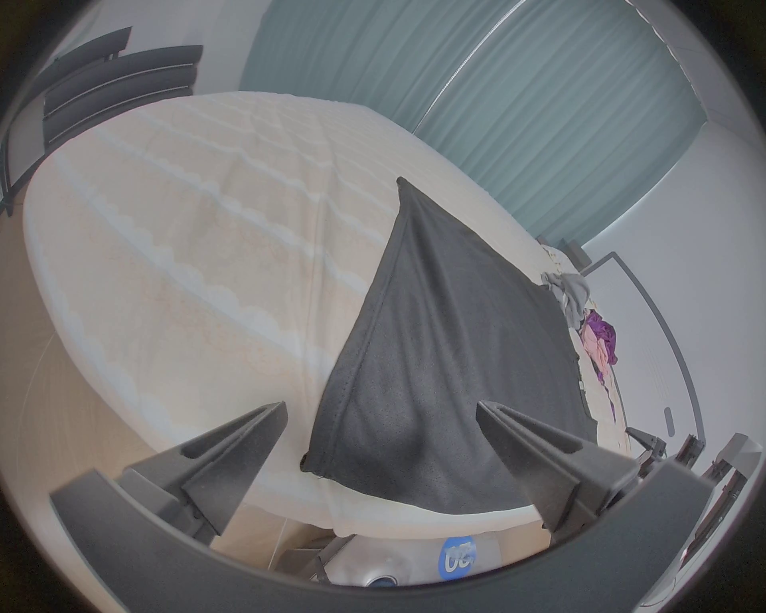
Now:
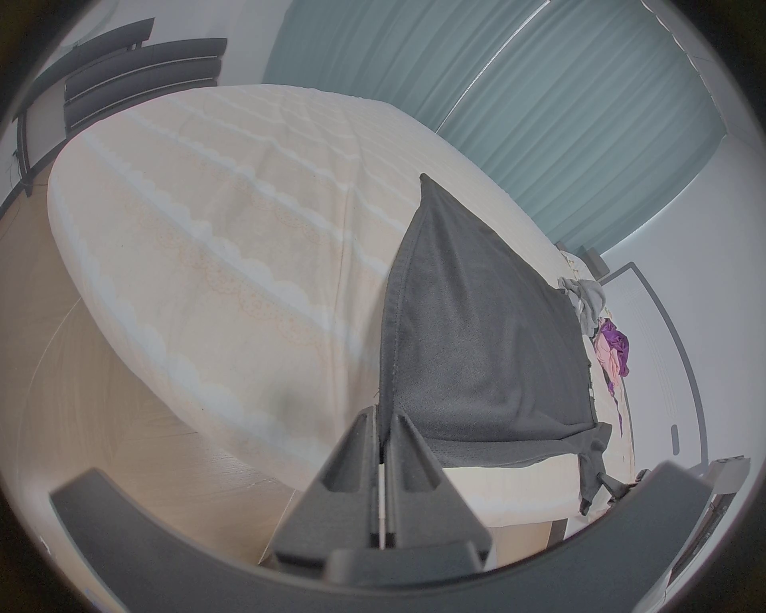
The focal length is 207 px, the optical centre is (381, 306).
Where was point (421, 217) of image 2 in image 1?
[401, 224]
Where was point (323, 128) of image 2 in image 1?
[295, 135]
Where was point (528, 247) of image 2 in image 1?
[510, 245]
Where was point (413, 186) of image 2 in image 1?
[390, 192]
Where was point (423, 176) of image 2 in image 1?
[400, 180]
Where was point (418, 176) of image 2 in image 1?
[395, 180]
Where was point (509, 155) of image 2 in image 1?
[487, 154]
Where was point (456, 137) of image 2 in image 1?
[434, 137]
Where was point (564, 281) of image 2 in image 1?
[547, 276]
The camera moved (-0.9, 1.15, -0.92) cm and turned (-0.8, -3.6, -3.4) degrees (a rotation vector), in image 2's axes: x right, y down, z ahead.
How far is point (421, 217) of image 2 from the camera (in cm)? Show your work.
In image 1: (401, 224)
Lens distortion: small
Corrected for the turn = (401, 224) rotated by (0.8, 3.6, 3.4) degrees = (419, 222)
Parallax in y = 222 - 217 = 5 px, too small to triangulate
Depth: about 25.1 cm
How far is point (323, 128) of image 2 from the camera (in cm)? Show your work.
In image 1: (295, 135)
Lens distortion: too large to triangulate
Depth: about 28.3 cm
